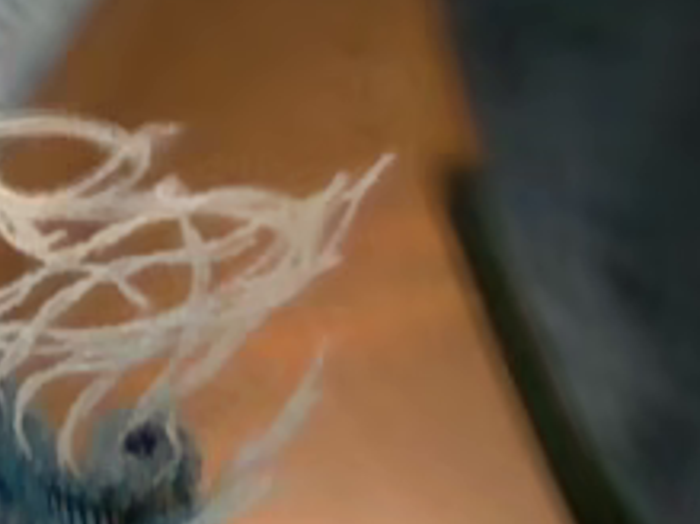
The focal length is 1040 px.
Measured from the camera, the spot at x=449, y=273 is 36 cm away.
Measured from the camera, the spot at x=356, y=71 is 37 cm away.
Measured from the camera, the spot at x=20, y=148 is 38 cm away.
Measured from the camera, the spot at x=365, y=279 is 36 cm away.
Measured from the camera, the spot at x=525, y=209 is 33 cm away.
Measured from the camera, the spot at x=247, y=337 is 37 cm away.
